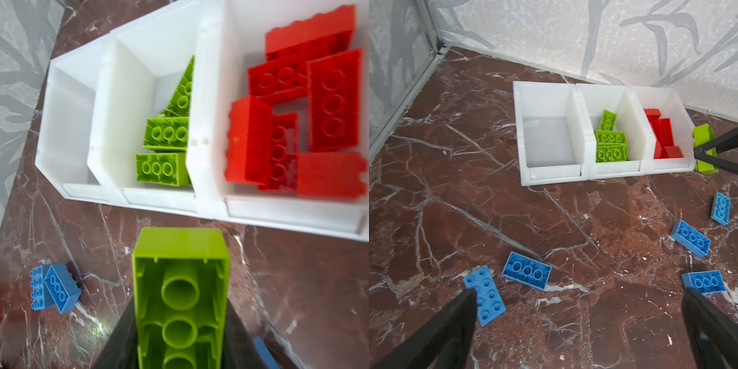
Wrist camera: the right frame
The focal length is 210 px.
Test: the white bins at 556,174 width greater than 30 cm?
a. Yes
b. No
b
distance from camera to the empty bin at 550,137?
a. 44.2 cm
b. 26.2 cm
a
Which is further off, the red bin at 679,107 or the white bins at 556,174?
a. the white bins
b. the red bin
b
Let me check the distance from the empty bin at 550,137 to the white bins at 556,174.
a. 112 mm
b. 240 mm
a
